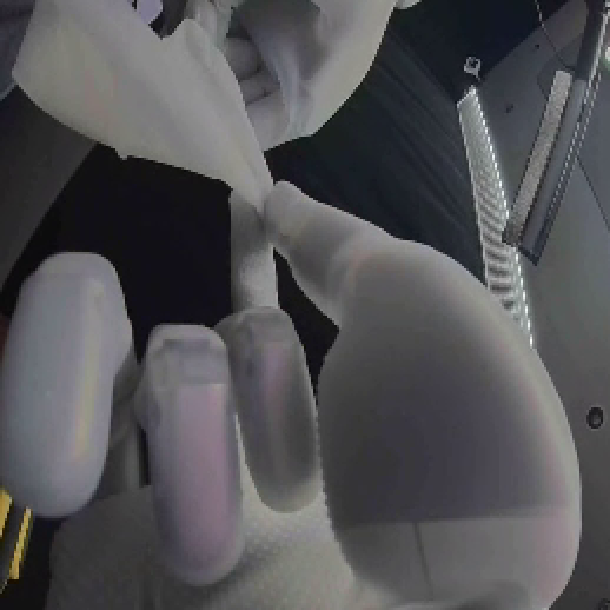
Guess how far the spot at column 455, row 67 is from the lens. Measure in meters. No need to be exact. 2.2 metres
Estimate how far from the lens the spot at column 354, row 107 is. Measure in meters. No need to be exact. 1.4 metres
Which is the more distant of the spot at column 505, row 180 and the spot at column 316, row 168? the spot at column 505, row 180
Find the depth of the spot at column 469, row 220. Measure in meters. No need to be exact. 1.8 metres
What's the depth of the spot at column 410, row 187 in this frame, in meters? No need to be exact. 1.5 metres
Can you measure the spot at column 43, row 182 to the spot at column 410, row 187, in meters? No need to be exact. 1.5 metres
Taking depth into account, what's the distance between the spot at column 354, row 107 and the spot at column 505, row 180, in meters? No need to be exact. 1.2 metres
